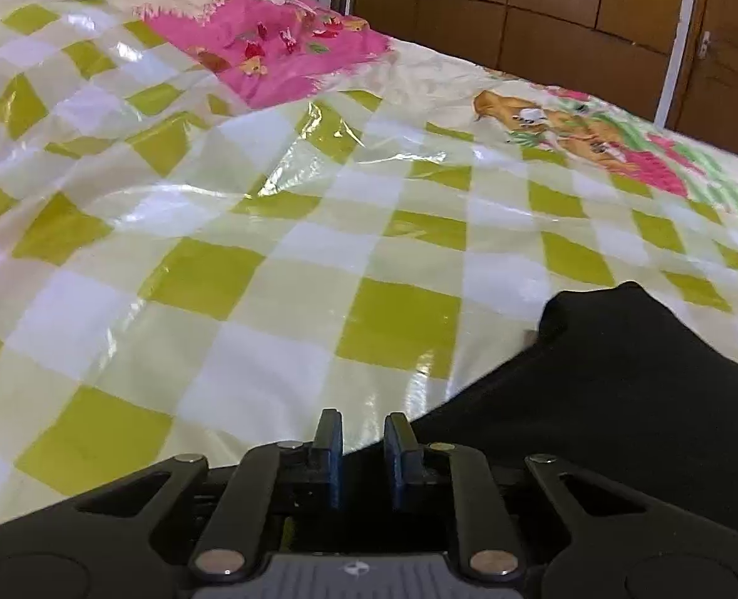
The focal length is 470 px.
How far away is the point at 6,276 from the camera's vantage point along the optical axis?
213 millimetres

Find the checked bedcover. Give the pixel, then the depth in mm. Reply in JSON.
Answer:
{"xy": [226, 269], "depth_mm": 248}

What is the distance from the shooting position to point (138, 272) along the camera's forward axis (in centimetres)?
23.5

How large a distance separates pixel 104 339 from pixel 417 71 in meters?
0.805

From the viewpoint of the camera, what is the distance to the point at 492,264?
0.281 m

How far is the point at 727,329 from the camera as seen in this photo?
0.837 ft

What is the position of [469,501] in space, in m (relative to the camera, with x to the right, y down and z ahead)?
(0.017, 0.035, 0.074)

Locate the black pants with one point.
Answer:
(659, 400)

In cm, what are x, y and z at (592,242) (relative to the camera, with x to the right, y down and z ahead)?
(17.7, -4.6, 33.8)

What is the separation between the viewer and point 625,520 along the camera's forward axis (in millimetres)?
62

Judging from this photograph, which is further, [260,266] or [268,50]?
[268,50]

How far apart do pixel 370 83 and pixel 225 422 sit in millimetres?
609

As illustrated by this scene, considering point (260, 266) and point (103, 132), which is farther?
point (103, 132)

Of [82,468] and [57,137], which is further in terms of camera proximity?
[57,137]

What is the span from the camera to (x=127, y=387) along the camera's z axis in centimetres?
18.4

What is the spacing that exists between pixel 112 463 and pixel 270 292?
0.118 metres

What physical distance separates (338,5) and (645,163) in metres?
1.341

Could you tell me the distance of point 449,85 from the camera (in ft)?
2.557

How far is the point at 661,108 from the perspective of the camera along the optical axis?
1.997 m
